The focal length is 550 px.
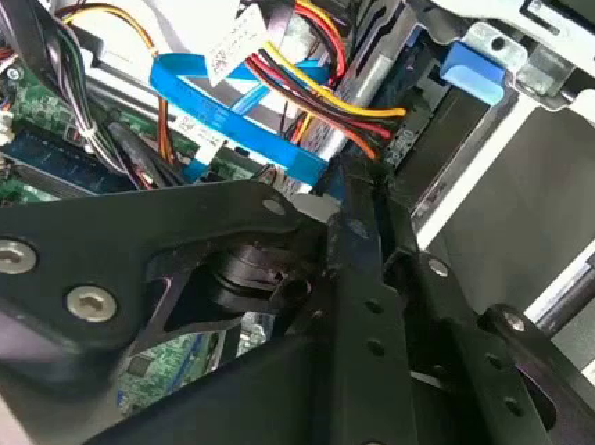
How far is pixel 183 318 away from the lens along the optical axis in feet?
0.33

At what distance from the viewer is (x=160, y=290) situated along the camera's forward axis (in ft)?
0.32

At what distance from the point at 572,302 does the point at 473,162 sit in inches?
2.06

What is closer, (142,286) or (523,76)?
(142,286)

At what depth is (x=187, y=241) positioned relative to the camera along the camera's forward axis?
0.298 feet

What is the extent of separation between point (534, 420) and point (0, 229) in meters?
0.08

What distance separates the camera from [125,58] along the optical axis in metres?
0.30

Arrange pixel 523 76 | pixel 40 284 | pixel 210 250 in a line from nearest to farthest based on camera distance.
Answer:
1. pixel 40 284
2. pixel 210 250
3. pixel 523 76

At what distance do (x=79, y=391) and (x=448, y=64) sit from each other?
112 mm

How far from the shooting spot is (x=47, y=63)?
21.6cm

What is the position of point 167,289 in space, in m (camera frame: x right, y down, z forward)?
(-0.023, 0.012, 0.097)

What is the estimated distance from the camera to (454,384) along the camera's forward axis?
89 millimetres

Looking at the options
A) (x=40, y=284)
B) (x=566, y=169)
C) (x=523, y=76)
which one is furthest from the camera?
(x=566, y=169)

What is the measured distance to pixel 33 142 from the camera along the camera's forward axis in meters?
0.31

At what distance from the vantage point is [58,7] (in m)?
0.28

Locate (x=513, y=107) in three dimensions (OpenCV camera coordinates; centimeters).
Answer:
(5.9, -3.1, 14.6)

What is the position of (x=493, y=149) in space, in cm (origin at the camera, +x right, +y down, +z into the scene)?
(5.6, -2.1, 15.4)

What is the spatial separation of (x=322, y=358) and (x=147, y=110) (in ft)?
0.87

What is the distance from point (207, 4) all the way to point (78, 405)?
25.9cm

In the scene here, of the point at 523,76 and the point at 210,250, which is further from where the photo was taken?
the point at 523,76

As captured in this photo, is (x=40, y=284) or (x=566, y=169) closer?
(x=40, y=284)

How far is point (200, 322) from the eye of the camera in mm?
103

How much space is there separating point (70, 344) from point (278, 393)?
0.03 m
